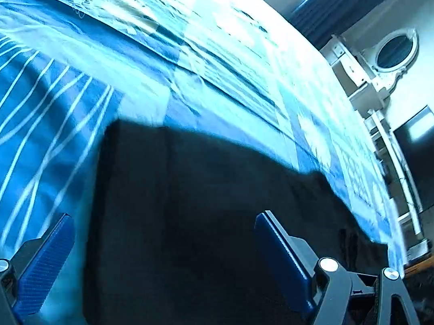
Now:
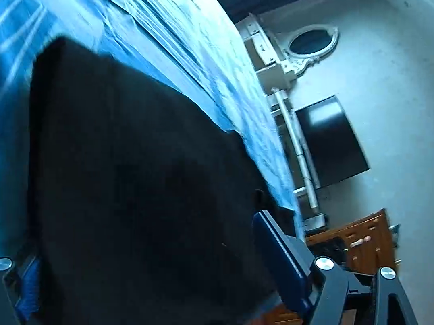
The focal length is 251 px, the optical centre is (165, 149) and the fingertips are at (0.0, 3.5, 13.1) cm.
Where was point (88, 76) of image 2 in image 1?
[146, 148]
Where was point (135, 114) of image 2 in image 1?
[189, 172]
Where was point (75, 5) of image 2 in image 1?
[141, 76]
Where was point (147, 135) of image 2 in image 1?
[204, 191]
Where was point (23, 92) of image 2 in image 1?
[98, 161]
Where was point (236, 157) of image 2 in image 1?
[316, 196]
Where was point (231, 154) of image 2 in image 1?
[309, 195]
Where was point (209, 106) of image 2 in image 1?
[289, 148]
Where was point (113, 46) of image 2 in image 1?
[180, 109]
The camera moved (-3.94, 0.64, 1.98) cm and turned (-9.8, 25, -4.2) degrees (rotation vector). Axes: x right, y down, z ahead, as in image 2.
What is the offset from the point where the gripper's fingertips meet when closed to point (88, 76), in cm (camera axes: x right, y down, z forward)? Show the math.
Same point in image 1: (146, 148)
Lens distortion: too large to triangulate
Depth by eye: about 12.2 cm
Right of the camera: about -4.0 cm
Down from the camera: about -3.8 cm
From the fingertips = (right, down, depth) - fingertips = (-4.0, -3.8, 12.2) - (0.0, 3.5, 13.1) = (-4.0, -7.3, -0.9) cm
Is that point where the fingertips would close? no
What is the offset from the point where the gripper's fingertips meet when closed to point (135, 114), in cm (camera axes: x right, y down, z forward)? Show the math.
Same point in image 1: (189, 172)
Lens distortion: small
Without the rotation = (189, 172) rotated by (9.8, -25, 4.2) degrees = (76, 126)
Disparity in x = 76 - 135 = -59 px
Pixels from centre = 76 - 165 = -89 px
Depth = (focal length * move right - pixels from centre * move ahead) / disparity = (251 * (-3.94) - (-89) * 1.98) / (-59) = (-988.94 - (-176.22)) / (-59) = -812.72 / (-59) = 13.8 cm
Right of the camera = (x - centre x) * depth / focal length = (135 - 165) * 13.8 / 251 = -1.6 cm
Down from the camera = (y - centre y) * depth / focal length = (114 - 149) * 13.8 / 251 = -1.9 cm
From the fingertips = (right, down, depth) - fingertips = (-1.6, -1.9, 13.8) - (0.0, 3.5, 13.1) = (-1.6, -5.4, 0.7) cm
Is that point where the fingertips would close? no
